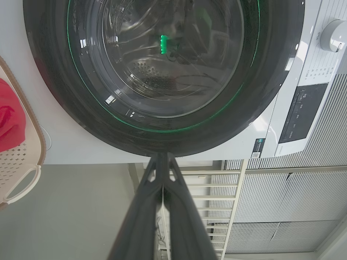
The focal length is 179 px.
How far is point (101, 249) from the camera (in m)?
1.057
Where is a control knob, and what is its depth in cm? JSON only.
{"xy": [336, 34], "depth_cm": 32.8}
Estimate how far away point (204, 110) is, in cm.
41.0
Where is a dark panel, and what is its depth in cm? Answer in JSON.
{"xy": [302, 112], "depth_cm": 43.7}
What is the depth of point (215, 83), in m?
0.382
